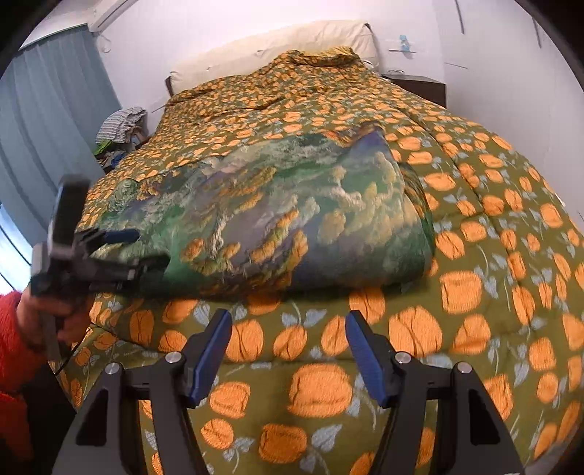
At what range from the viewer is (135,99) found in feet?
5.024

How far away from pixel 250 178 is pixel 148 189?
26.1 centimetres

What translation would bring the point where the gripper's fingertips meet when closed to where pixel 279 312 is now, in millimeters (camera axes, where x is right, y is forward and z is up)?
(-8, 74, -18)

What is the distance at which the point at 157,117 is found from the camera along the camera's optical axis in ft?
5.607

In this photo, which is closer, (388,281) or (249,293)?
(388,281)

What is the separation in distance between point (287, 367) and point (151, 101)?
8.279ft

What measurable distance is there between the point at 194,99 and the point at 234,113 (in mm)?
619

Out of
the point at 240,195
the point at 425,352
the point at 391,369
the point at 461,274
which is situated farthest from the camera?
the point at 240,195

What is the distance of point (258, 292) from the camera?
203mm

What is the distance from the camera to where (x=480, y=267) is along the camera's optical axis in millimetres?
170

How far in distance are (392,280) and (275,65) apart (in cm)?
153.8

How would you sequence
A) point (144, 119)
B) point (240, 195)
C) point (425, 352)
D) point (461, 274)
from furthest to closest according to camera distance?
point (144, 119)
point (240, 195)
point (461, 274)
point (425, 352)

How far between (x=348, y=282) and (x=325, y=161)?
150 millimetres

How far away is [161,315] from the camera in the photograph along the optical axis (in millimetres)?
227

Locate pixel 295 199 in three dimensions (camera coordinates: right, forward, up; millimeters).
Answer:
(8, 207, 50)

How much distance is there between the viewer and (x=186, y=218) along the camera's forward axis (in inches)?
9.41

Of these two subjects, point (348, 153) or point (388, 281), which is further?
point (348, 153)

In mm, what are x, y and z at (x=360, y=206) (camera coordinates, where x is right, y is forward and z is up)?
(64, 187, 41)

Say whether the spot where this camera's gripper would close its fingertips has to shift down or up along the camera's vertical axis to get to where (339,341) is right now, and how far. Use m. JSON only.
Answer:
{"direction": "down", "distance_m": 0.036}

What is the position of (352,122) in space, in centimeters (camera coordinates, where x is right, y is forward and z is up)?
(16.3, 47.8, 32.7)

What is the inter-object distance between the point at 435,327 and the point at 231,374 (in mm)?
182

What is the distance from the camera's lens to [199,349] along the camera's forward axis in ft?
0.263

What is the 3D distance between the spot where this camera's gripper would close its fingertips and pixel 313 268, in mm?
59

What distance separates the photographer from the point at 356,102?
612 mm

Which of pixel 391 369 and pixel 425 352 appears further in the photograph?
pixel 425 352

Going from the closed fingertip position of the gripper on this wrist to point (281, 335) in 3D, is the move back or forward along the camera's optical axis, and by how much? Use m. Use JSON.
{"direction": "forward", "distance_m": 0.059}

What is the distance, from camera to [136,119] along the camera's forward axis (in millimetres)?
1590
